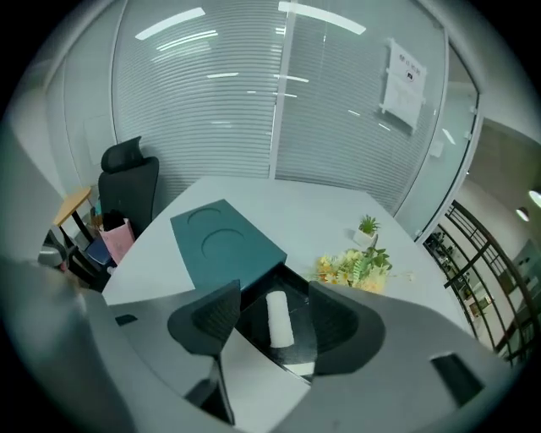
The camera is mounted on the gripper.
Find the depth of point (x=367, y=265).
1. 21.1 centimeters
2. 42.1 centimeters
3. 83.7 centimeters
1
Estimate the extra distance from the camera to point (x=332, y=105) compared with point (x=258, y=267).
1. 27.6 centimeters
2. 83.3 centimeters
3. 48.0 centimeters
1
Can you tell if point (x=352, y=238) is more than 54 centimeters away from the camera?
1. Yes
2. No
2
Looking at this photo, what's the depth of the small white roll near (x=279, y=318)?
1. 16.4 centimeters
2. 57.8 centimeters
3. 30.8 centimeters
1
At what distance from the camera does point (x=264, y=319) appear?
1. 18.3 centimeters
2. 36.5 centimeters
1
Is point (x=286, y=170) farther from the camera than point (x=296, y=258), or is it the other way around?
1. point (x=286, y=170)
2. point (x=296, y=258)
1
